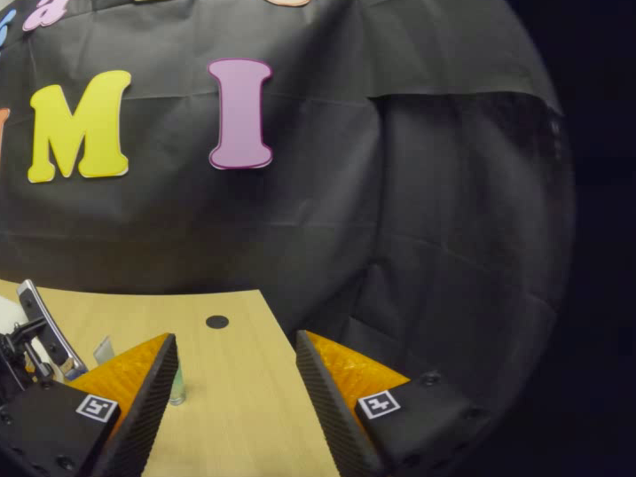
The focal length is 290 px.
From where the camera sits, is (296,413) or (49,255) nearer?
(296,413)

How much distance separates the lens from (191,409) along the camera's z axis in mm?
355

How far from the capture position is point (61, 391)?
0.05m

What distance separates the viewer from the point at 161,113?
550 millimetres

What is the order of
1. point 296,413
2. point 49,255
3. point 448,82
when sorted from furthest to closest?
point 448,82 → point 49,255 → point 296,413

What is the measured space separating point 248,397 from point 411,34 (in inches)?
47.89

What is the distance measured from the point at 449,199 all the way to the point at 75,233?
1089 millimetres

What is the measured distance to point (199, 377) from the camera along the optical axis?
1.442 ft

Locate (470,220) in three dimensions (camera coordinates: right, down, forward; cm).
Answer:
(46.1, -4.6, 74.5)

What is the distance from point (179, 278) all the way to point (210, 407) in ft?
1.52

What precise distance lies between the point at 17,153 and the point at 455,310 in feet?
4.74

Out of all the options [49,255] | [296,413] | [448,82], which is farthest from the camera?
[448,82]

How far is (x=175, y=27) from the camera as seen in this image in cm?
50.2

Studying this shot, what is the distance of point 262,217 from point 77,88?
70.0cm

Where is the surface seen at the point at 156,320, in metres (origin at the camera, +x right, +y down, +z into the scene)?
(-0.378, 0.243, 0.581)

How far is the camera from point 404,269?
940 mm

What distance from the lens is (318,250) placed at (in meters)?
0.89

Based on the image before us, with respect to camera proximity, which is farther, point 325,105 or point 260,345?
point 325,105

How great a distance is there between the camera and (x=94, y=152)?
0.51 metres

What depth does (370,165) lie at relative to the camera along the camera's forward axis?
2.970 ft

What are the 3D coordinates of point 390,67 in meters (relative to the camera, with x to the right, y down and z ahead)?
(0.304, -0.641, 0.788)

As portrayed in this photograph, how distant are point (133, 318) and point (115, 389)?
641 millimetres
